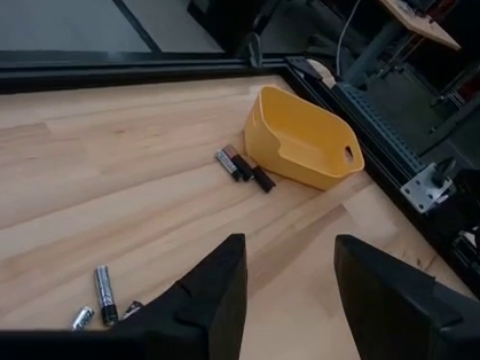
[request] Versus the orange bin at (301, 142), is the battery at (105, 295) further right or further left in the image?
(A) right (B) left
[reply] (B) left
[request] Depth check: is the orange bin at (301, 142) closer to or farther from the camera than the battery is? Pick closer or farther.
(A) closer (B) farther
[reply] (B) farther
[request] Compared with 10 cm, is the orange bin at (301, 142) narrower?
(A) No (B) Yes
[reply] (A) No
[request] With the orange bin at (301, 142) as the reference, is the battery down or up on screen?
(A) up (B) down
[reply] (B) down
